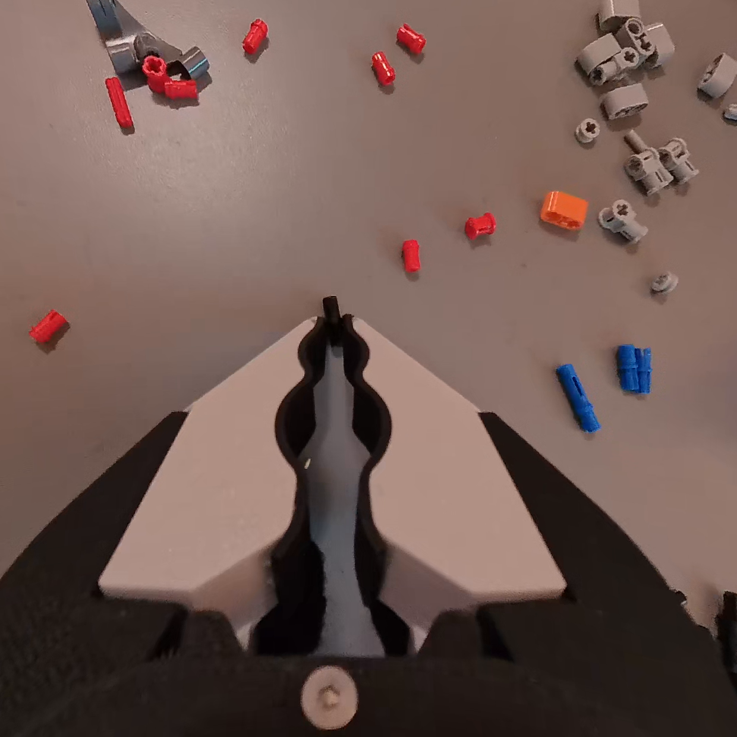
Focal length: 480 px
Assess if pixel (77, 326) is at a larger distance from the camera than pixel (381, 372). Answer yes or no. yes
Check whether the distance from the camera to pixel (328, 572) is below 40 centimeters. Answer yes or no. yes
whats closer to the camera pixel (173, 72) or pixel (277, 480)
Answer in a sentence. Pixel (277, 480) is closest.
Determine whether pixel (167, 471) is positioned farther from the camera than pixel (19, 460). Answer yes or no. no
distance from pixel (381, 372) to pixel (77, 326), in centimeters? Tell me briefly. About 9.9 centimeters.
